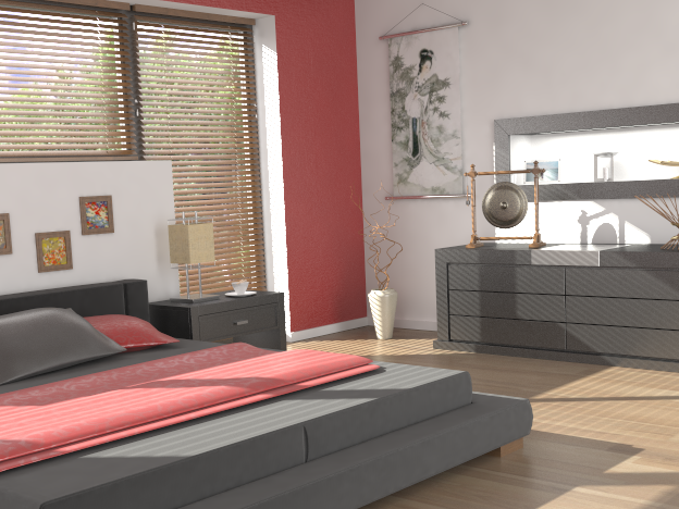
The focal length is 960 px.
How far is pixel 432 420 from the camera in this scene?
11.1 ft

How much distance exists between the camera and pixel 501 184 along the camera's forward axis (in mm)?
5752

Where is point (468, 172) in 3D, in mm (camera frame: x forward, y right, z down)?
(6295, 828, -526)

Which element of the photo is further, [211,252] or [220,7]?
[220,7]

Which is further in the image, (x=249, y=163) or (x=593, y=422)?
(x=249, y=163)

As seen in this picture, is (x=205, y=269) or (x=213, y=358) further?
(x=205, y=269)

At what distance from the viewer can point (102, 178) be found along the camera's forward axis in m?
5.09

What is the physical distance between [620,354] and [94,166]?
9.63ft

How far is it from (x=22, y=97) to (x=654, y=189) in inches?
137

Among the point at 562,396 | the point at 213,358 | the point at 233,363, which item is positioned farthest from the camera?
the point at 562,396

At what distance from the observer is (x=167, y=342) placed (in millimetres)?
4384

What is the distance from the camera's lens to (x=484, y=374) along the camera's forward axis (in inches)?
199

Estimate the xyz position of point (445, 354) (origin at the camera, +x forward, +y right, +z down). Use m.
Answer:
(5.68, 0.62, 0.59)

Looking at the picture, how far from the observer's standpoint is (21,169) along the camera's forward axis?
15.5 ft

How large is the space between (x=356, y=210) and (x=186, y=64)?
165cm

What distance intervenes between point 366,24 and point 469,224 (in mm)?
1592

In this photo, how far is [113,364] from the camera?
404 cm

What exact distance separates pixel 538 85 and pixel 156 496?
4.17 metres

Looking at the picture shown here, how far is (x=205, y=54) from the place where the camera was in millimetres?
5976

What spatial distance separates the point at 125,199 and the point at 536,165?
2345 millimetres

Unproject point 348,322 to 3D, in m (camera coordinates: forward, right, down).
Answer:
(6.76, 0.06, 0.48)

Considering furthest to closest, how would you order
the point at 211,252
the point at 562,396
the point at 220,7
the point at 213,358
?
the point at 220,7 → the point at 211,252 → the point at 562,396 → the point at 213,358

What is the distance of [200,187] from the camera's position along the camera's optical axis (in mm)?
5955
